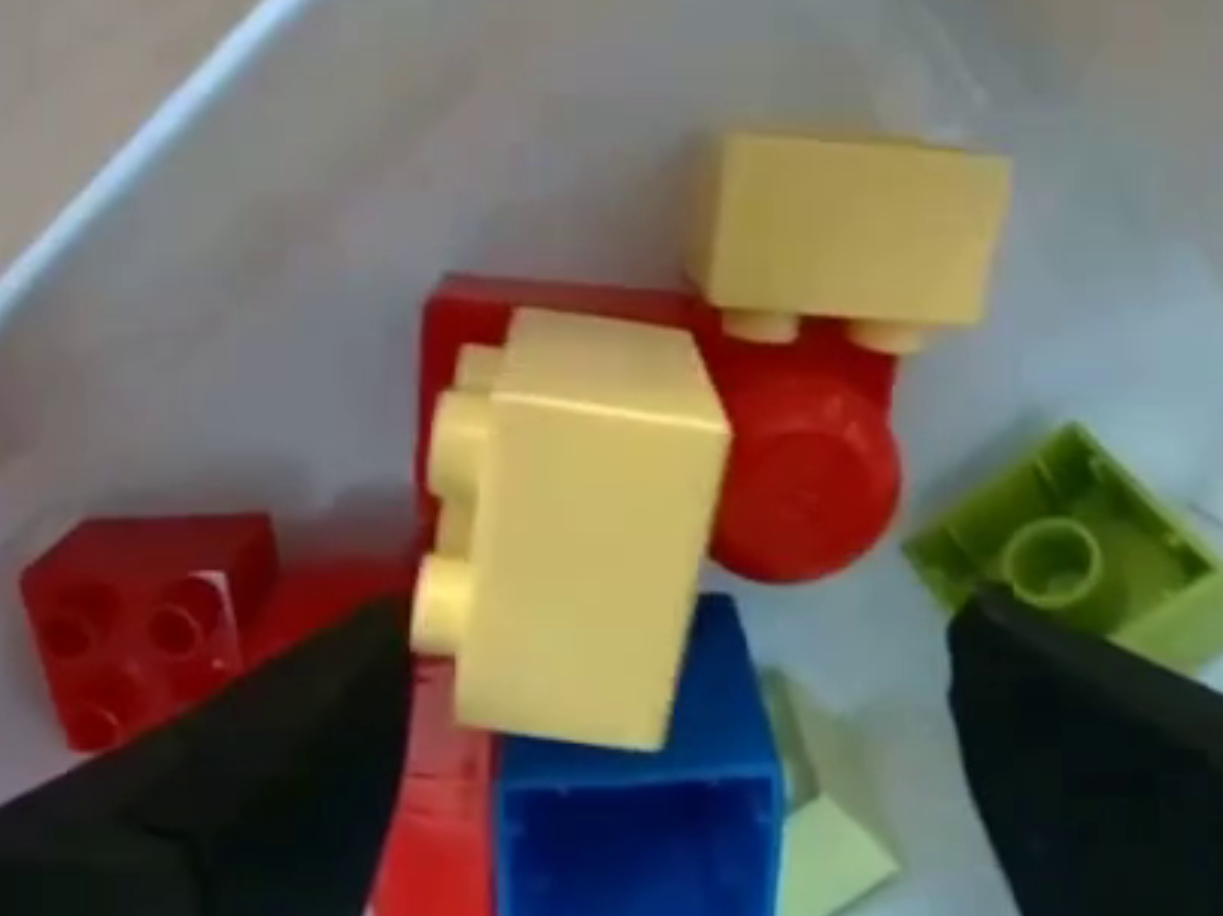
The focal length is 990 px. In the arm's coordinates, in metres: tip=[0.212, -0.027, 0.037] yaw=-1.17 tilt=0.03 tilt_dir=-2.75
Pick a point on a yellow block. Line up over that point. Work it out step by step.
Yellow block: pixel (572, 532)
Where the gripper would land: (676, 625)
Offset right in the picture ≈ -0.011 m
Offset up in the picture ≈ 0.019 m
Picture right, in the arm's axes = (cos(yaw), sin(yaw)) = (cos(-1.17), sin(-1.17)) = (0.390, -0.921)
Picture up, in the arm's axes = (-sin(yaw), cos(yaw)) = (0.921, 0.390)
Move = offset right × picture right + offset up × picture up = -0.011 × (0.390, -0.921) + 0.019 × (0.921, 0.390) = (0.013, 0.018) m
Target = tip + move = (0.212, -0.027) + (0.013, 0.018) = (0.225, -0.009) m
Distance to move = √(0.013² + 0.018²) = 0.022 m
Lined up before moving (within 0.02 m)? 0.022 ≥ 0.02, so no
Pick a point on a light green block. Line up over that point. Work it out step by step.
Light green block: pixel (1084, 544)
Where the gripper would land: (676, 625)
Offset right in the picture ≈ 0.058 m
Offset up in the picture ≈ -0.003 m
Picture right, in the arm's axes = (cos(yaw), sin(yaw)) = (cos(-1.17), sin(-1.17)) = (0.390, -0.921)
Picture up, in the arm's axes = (-sin(yaw), cos(yaw)) = (0.921, 0.390)
Move = offset right × picture right + offset up × picture up = 0.058 × (0.390, -0.921) + (-0.003) × (0.921, 0.390) = (0.020, -0.055) m
Target = tip + move = (0.212, -0.027) + (0.020, -0.055) = (0.232, -0.082) m
Distance to move = √(0.020² + (-0.055)²) = 0.059 m
Lined up before moving (within 0.02 m)? 0.059 ≥ 0.02, so no
